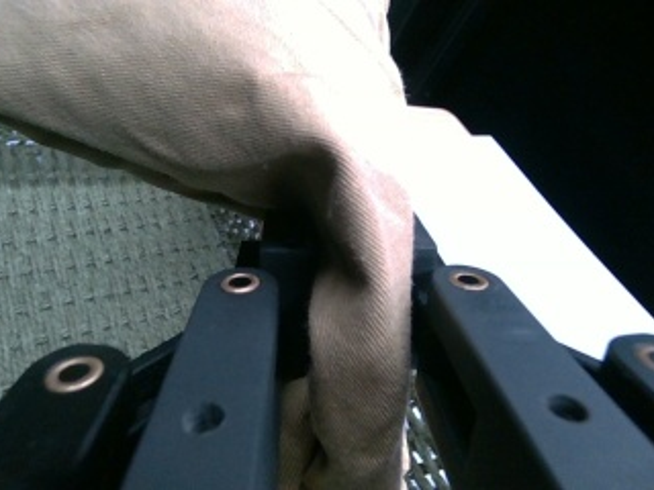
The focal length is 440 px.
| the green woven basket seen at (27, 266) z distance from camera | 10.6 inches. |
| point (319, 31) depth (from camera) | 3.4 inches. |
| estimated depth of point (27, 117) | 3.3 inches. |
| measured depth of point (229, 88) | 3.1 inches. |
| farther-by point (505, 227) vs point (330, 405) | 20.6 inches. |
| distance between the green woven basket seen at (27, 266) and point (319, 31) | 10.6 inches. |
| distance camera to point (74, 354) | 2.5 inches. |
| distance from camera to point (532, 446) | 1.9 inches. |
